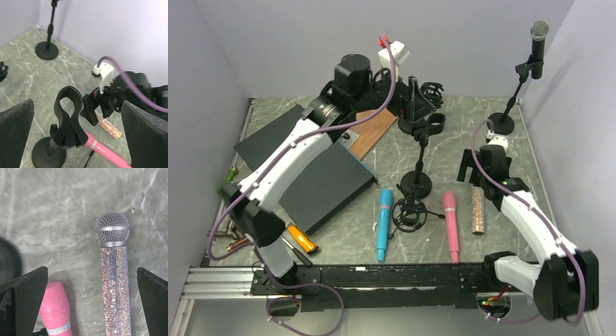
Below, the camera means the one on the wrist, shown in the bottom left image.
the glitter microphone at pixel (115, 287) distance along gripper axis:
18 mm
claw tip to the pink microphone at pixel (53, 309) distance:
107 mm
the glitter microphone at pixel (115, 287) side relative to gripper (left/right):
right
